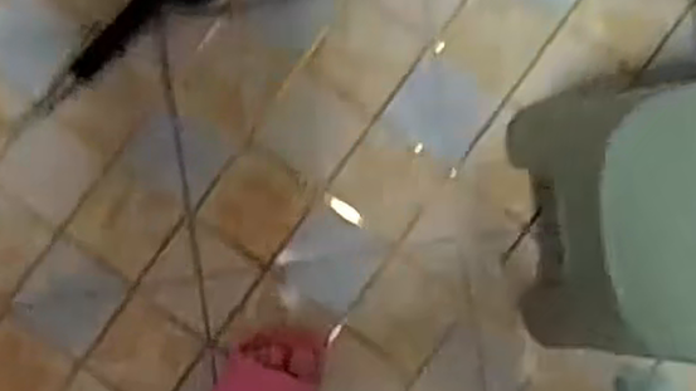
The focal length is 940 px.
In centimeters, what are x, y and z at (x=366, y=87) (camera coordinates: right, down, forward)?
(2.0, -12.4, 108.7)

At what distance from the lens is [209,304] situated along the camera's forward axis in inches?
42.18

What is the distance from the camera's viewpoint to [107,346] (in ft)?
3.44

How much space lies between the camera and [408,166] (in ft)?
3.56

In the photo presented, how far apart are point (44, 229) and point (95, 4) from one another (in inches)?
10.32

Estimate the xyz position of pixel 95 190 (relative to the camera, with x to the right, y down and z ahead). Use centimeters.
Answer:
(-28.8, -0.6, 104.4)

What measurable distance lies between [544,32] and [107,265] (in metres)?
0.56

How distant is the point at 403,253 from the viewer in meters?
1.08

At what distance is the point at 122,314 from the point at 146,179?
15.8 cm

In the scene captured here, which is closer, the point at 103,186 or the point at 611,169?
the point at 611,169

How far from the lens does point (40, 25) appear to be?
1023 millimetres

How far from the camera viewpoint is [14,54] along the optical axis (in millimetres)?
1028

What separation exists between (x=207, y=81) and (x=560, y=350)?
0.51 meters

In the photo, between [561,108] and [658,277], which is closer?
[658,277]

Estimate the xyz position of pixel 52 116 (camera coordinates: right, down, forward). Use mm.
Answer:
(-335, -90, 1037)

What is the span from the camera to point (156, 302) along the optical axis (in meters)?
1.06

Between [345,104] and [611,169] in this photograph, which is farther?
[345,104]

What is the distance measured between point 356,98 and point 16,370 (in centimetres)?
49.6

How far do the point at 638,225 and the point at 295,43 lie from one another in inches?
17.02

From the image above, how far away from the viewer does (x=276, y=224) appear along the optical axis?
1.09 meters

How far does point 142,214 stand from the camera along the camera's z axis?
1054mm
